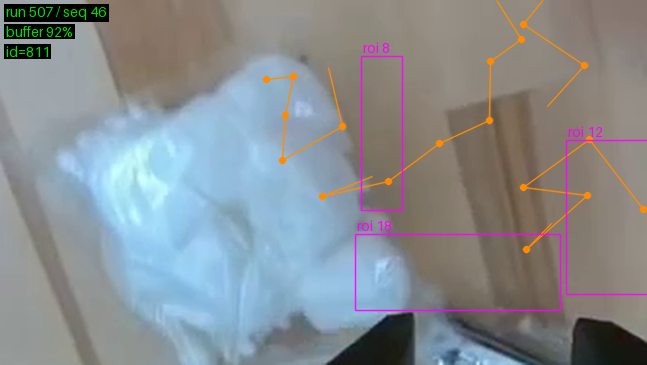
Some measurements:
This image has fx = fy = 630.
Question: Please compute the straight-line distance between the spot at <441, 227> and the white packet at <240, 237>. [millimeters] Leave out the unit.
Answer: 56

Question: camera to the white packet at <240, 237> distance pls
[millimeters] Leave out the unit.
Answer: 160

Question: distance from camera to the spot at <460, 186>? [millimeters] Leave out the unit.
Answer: 173

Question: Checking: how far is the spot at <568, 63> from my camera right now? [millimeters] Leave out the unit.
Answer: 160

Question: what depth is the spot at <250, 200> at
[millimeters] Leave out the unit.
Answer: 160

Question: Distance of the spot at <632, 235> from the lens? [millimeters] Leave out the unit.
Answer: 162

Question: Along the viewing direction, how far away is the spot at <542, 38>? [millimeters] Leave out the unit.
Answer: 161

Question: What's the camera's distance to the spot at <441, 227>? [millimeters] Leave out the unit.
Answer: 177

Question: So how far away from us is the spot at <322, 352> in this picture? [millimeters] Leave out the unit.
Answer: 193

